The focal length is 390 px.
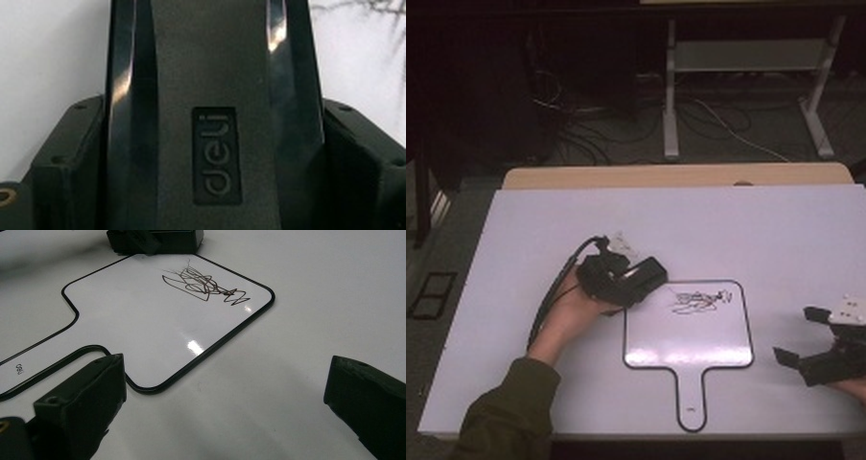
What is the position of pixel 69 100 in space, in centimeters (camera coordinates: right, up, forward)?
(-4.4, 0.5, 12.6)

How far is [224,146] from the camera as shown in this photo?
0.08 meters

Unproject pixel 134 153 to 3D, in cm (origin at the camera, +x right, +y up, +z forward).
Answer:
(-1.4, -0.8, 7.8)

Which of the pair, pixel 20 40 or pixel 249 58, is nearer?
pixel 249 58

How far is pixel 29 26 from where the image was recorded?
13.4 centimetres

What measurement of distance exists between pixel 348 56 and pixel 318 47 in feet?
0.03

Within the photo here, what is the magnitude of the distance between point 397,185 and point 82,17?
112 mm

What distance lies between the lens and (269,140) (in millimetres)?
81

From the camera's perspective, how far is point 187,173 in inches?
3.06

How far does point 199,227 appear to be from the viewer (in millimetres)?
75

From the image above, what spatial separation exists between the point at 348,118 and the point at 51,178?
6.0cm

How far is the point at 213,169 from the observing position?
78 mm

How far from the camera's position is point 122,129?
0.08 m

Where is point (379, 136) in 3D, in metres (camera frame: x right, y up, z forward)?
(0.033, -0.004, 0.077)

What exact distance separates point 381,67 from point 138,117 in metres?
0.09

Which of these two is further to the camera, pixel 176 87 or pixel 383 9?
pixel 383 9

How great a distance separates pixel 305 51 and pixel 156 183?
0.140 ft

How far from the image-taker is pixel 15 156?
12.0cm

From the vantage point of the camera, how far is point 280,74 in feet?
0.28

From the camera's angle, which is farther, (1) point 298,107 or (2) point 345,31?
(2) point 345,31
